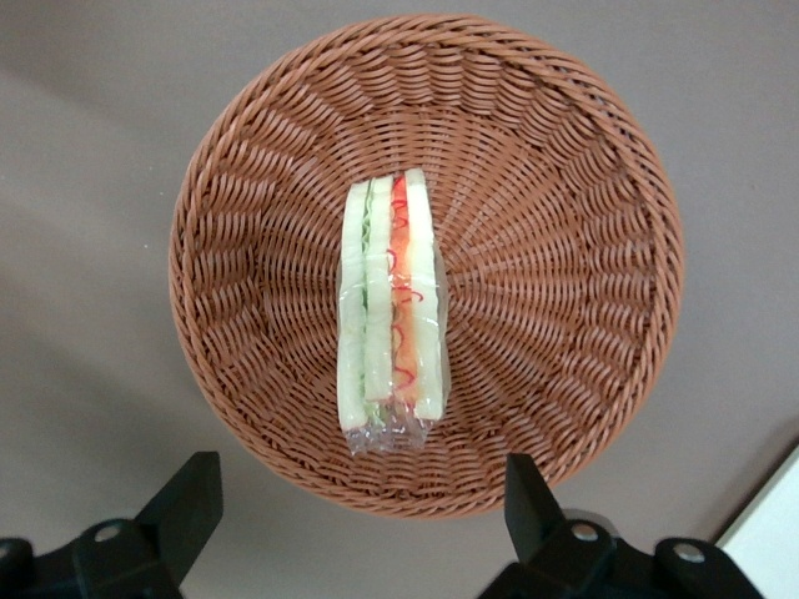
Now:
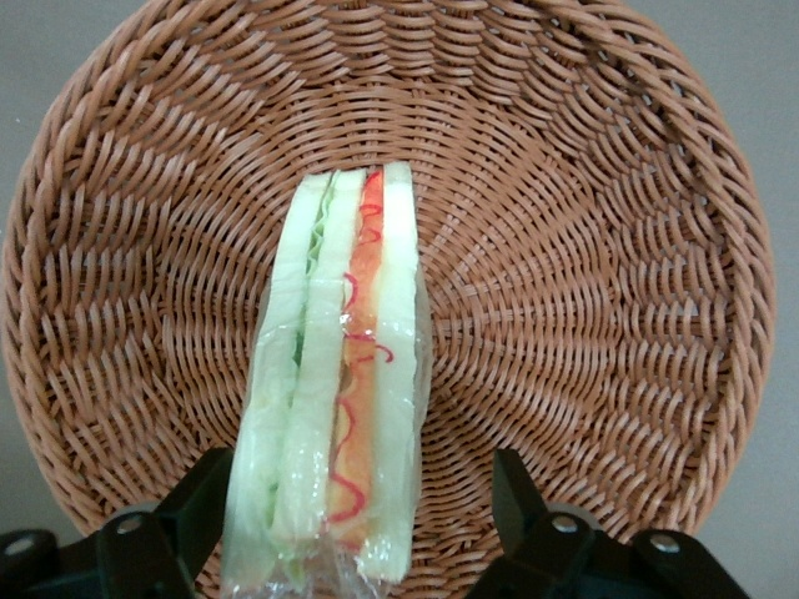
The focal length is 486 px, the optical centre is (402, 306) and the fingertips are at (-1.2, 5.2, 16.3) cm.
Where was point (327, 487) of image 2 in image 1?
[392, 372]
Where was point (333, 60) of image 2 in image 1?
[362, 101]
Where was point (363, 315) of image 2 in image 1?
[402, 274]
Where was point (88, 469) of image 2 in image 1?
[233, 396]
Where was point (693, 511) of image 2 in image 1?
[640, 386]
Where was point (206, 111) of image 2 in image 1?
[280, 148]
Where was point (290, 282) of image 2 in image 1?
[354, 259]
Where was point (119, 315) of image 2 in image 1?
[236, 293]
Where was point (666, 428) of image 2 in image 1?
[621, 333]
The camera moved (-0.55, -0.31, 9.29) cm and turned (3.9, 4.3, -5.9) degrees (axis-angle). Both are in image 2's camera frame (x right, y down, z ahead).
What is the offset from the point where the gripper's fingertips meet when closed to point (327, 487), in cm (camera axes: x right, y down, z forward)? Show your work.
Same point in image 1: (392, 372)
Lens distortion: small
With the camera's turn undone = (392, 372) rotated by (-3.9, -4.3, 5.9) degrees = (347, 403)
Disparity in y = 403 - 487 = -84 px
Pixels from centre = 403 - 306 = 97 px
Depth = (focal length * move down - pixels from centre * move ahead) / disparity = (486 * (-0.31) - 97 * 9.29) / (-84) = (-150.66 - 901.13) / (-84) = -1051.79 / (-84) = 12.5 cm
Right of the camera = (x - centre x) * depth / focal length = (327 - 402) * 12.5 / 486 = -1.9 cm
Down from the camera = (y - centre y) * depth / focal length = (487 - 306) * 12.5 / 486 = 4.7 cm
Offset = (right, down, depth) - fingertips = (-1.9, 4.7, 12.5) - (-1.2, 5.2, 16.3) = (-0.7, -0.5, -3.8) cm
Is that point where the fingertips would close? maybe
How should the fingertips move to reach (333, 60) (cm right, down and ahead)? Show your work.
Same point in image 1: (362, 101)
Lens distortion: small
With the camera's turn undone = (362, 101) rotated by (-3.9, -4.3, 5.9) degrees = (346, 133)
Disparity in y = 133 - 60 = 73 px
Pixels from centre = 133 - 306 = -173 px
Depth = (focal length * move down - pixels from centre * move ahead) / disparity = (486 * (-0.31) - (-173) * 9.29) / 73 = (-150.66 - (-1607.17)) / 73 = 1456.51 / 73 = 20.0 cm
Right of the camera = (x - centre x) * depth / focal length = (333 - 402) * 20.0 / 486 = -2.8 cm
Down from the camera = (y - centre y) * depth / focal length = (60 - 306) * 20.0 / 486 = -10.1 cm
Offset = (right, down, depth) - fingertips = (-2.8, -10.1, 20.0) - (-1.2, 5.2, 16.3) = (-1.6, -15.3, 3.7) cm
Is that point where the fingertips would close? no
